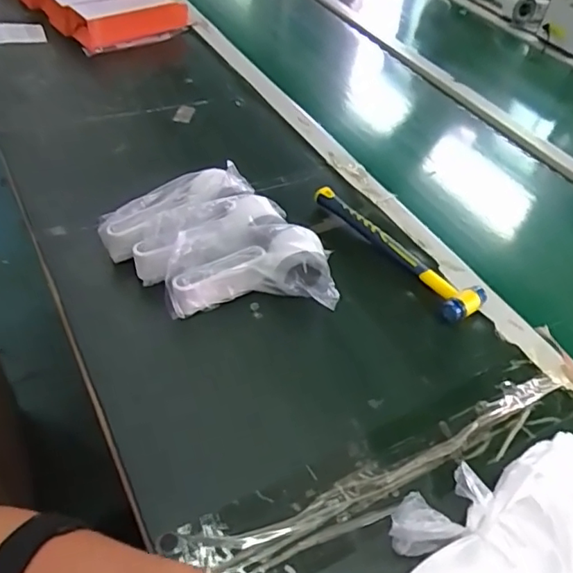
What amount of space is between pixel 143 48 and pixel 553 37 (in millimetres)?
838

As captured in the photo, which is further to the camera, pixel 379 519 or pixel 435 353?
pixel 435 353

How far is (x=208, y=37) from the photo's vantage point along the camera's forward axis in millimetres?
1046

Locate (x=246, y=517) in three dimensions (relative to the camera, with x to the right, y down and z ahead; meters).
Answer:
(-0.031, 0.180, 0.428)

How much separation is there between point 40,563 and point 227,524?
0.158 metres

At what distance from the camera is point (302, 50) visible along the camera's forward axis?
1515 millimetres

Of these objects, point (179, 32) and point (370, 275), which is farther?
point (179, 32)

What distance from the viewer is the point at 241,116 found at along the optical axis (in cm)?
85.5

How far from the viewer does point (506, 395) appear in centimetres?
52.8

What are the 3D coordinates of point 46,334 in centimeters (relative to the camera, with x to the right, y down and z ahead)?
(-63.4, 12.8, 145.1)

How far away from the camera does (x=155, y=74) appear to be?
36.92 inches

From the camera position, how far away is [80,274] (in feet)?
2.004

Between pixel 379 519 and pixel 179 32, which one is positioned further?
pixel 179 32

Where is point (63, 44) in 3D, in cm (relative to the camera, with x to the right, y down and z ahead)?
(-39.2, -42.5, 96.5)

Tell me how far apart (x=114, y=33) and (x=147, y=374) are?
691 millimetres

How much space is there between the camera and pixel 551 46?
1160mm

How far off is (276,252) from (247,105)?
398 mm

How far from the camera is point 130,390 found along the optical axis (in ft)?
1.793

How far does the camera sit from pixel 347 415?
1.679 ft

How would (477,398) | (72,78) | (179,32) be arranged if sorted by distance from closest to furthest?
(477,398) < (72,78) < (179,32)

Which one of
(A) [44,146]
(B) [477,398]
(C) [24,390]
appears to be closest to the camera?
(B) [477,398]

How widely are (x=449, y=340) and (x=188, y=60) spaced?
706 mm

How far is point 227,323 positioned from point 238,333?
0.016 m
